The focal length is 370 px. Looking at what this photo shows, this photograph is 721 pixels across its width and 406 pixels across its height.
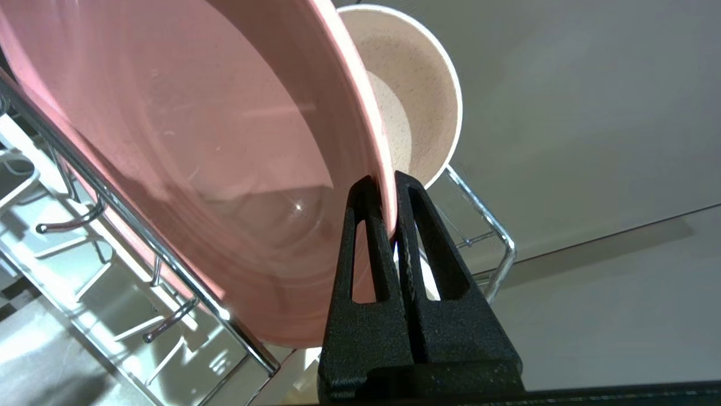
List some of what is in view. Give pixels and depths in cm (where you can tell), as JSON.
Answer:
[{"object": "pink plate", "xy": [194, 140]}, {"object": "bowl", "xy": [415, 88], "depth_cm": 24.2}]

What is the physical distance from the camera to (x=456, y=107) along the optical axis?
0.701ft

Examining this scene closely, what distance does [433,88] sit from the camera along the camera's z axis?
0.227 meters

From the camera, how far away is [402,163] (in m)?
0.273

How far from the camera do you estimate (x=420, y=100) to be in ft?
0.799

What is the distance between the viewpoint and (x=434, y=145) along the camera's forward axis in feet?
0.791

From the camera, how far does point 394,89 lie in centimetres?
25.8

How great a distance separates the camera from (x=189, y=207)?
198 mm
